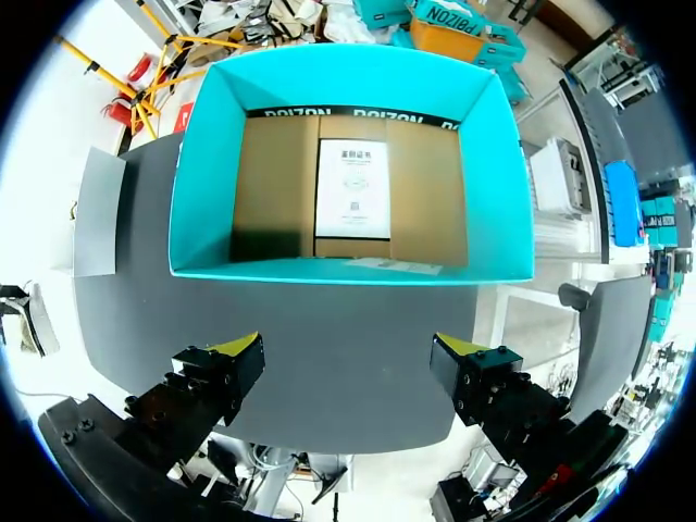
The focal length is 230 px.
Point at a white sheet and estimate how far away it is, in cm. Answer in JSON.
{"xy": [353, 188], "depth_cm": 34.7}
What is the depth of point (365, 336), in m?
0.35
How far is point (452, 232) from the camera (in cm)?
34.7
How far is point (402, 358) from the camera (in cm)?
35.3
